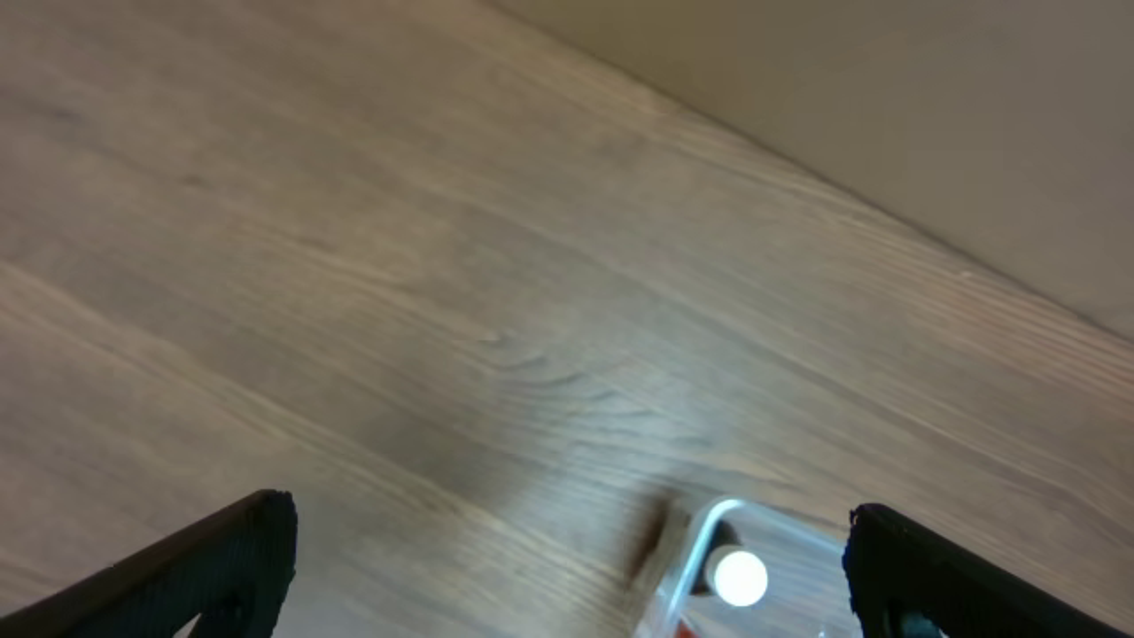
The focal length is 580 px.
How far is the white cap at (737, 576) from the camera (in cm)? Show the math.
Physical size ≈ 3.5 cm
Edge pixels: (713, 552), (759, 598)
Size in the image = √((759 − 713)² + (598 − 552)²) = 65 px
Distance = focal length × physical size ÷ size in the image = 580 × 3.5 ÷ 65 = 31.2 cm
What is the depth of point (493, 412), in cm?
43.6
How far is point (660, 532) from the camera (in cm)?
43.7
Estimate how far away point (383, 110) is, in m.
0.469
